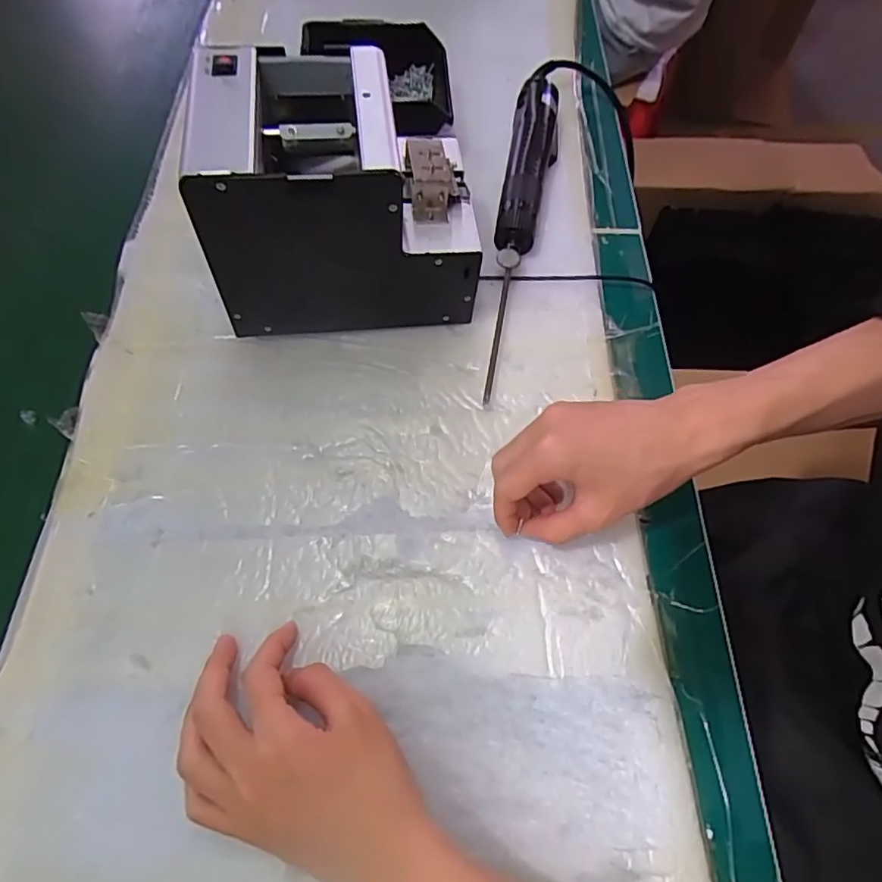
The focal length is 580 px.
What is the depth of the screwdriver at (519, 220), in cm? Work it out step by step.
Opposite edges: (542, 75), (488, 404)
Physical size across the line of sight ≈ 28.3 cm
Size in the image = √((542 − 488)² + (404 − 75)²) = 333 px
Distance = focal length × physical size ÷ size in the image = 580 × 28.3 ÷ 333 = 49.3 cm
